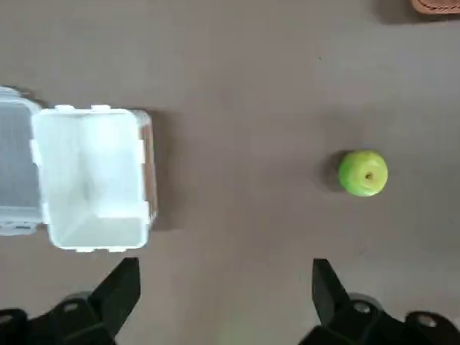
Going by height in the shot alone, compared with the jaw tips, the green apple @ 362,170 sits higher.
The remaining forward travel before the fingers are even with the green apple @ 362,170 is 346 millimeters.
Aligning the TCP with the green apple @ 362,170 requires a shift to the right.
